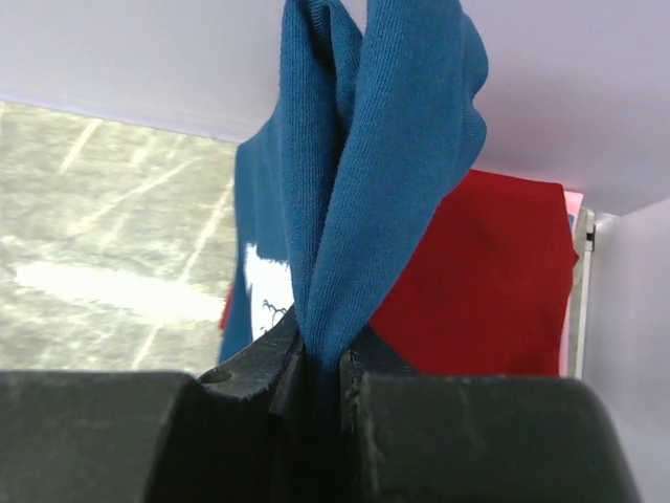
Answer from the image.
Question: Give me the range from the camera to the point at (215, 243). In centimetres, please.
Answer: 37.2 centimetres or so.

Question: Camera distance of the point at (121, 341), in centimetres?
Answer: Roughly 35.3 centimetres from the viewpoint.

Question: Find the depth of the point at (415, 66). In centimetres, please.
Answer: Its depth is about 9.8 centimetres.

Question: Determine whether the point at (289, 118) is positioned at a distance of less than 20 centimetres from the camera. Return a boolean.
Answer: True

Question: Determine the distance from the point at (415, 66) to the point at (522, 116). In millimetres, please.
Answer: ~188 millimetres

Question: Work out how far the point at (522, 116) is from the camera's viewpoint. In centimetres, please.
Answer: Close to 25.6 centimetres.

